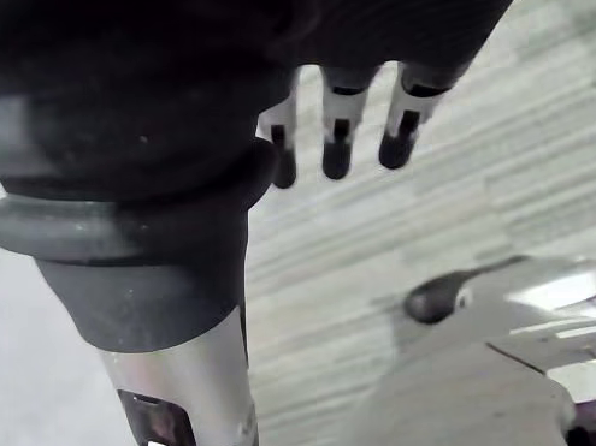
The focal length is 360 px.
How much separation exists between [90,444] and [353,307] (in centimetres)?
40.7

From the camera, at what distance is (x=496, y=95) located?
596mm

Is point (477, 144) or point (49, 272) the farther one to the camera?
point (477, 144)

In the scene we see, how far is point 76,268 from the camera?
62 millimetres

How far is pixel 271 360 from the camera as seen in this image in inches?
26.02

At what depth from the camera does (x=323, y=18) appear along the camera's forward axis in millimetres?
68

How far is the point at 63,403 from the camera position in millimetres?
445

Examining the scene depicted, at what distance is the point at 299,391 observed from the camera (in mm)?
635

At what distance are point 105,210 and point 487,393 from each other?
0.16m

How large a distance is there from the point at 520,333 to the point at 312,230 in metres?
0.48

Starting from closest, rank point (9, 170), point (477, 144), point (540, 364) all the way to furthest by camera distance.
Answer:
1. point (9, 170)
2. point (540, 364)
3. point (477, 144)

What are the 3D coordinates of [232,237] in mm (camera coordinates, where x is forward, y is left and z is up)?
(68, 12, -3)

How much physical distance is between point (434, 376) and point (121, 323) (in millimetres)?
158

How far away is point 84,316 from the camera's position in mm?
69

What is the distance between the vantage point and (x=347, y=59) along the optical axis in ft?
0.28

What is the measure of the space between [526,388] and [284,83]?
0.15 meters

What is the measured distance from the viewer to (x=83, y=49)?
4.3 centimetres

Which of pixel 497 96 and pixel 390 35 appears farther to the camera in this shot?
pixel 497 96

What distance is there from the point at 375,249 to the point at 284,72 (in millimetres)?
584

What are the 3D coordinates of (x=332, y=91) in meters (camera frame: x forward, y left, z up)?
(0.123, -0.012, 0.045)

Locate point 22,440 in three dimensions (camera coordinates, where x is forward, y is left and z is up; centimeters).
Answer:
(39.0, 28.9, -22.8)

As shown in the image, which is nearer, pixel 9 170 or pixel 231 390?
pixel 9 170

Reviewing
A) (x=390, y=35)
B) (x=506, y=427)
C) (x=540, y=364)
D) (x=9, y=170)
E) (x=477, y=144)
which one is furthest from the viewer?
(x=477, y=144)
